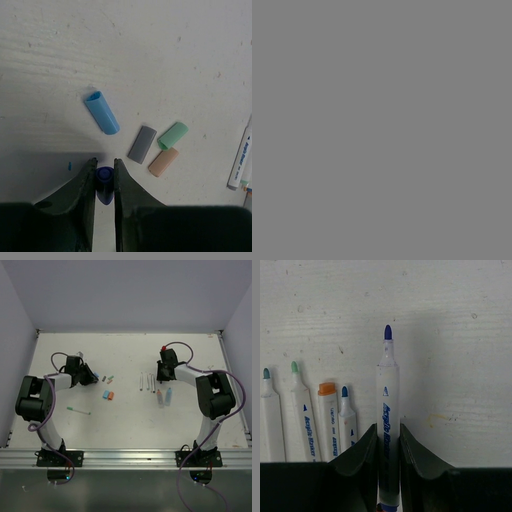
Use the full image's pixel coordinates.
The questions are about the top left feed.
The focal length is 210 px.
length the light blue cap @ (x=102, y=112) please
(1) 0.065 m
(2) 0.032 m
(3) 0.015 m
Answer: 2
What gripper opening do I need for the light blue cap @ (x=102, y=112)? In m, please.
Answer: 0.013 m
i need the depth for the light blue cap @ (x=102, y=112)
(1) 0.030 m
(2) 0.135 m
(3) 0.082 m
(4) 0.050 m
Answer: 2
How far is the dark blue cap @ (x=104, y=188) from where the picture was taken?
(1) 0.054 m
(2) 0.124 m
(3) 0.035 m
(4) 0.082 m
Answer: 2
